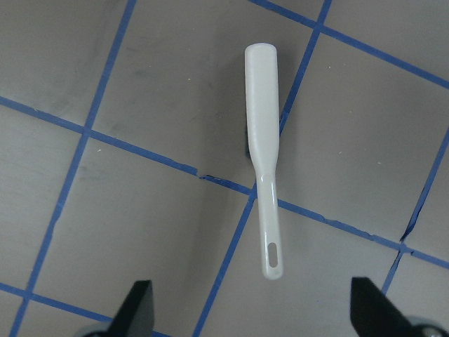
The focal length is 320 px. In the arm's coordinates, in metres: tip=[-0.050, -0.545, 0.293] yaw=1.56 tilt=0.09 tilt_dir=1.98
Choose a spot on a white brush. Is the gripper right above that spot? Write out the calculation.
White brush: pixel (261, 59)
Going straight down, the gripper lands at: (218, 199)
Gap right in the picture ≈ 0.050 m
Gap up in the picture ≈ 0.173 m
Picture right, in the arm's axes = (cos(yaw), sin(yaw)) = (cos(1.56), sin(1.56)) = (0.011, 1.000)
Picture up, in the arm's axes = (-sin(yaw), cos(yaw)) = (-1.000, 0.011)
Move = gap right · picture right + gap up · picture up = 0.050 · (0.011, 1.000) + 0.173 · (-1.000, 0.011) = (-0.172, 0.052) m
New position = tip + move = (-0.050, -0.545) + (-0.172, 0.052) = (-0.222, -0.493) m
Distance to move = √((-0.172)² + 0.052²) = 0.180 m
Lined up (within 0.02 m)? 0.180 ≥ 0.02, so no
